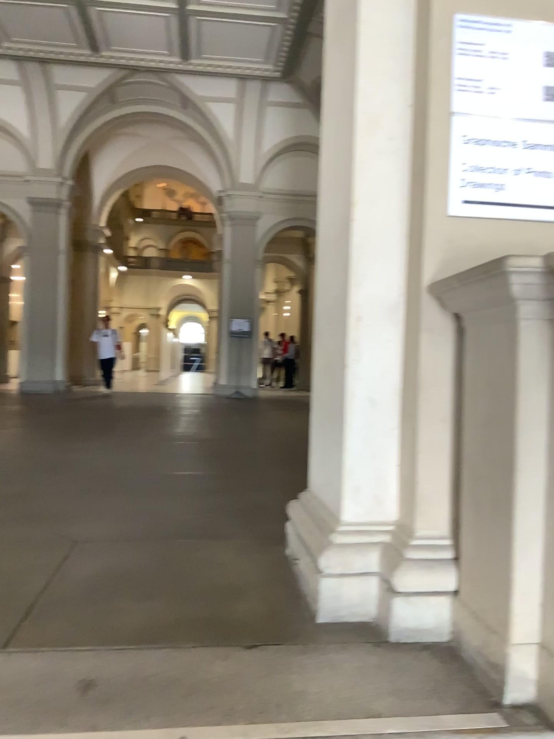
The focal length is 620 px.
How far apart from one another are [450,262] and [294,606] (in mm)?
1180

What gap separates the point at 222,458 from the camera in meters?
4.76

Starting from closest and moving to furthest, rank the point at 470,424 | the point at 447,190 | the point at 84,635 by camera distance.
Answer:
the point at 470,424 < the point at 84,635 < the point at 447,190

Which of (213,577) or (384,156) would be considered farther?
(213,577)

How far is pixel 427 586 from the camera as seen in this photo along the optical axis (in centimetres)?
174

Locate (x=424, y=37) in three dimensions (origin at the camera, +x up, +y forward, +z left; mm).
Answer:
(1034, 1970, -474)

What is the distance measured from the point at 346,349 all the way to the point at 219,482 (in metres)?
2.18

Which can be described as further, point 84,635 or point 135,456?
point 135,456

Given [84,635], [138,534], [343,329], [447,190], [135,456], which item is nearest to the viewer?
[84,635]

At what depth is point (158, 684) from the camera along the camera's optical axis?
1.46 meters

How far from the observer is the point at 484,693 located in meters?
1.45

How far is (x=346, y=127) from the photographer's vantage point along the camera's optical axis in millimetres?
1959

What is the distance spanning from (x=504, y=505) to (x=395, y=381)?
1.78 feet

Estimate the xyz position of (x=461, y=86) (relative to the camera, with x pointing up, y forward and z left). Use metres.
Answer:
(0.83, 1.86, -0.56)

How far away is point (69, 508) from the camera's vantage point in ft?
10.2

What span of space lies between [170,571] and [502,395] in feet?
4.38

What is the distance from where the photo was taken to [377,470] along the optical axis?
1954mm

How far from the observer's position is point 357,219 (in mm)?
1951

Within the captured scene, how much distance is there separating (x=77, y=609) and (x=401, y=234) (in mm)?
1529

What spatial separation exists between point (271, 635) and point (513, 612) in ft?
2.21

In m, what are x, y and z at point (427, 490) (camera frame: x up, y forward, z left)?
(-0.39, 1.87, -0.46)

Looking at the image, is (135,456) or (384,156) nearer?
(384,156)

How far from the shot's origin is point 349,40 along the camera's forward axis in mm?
1963
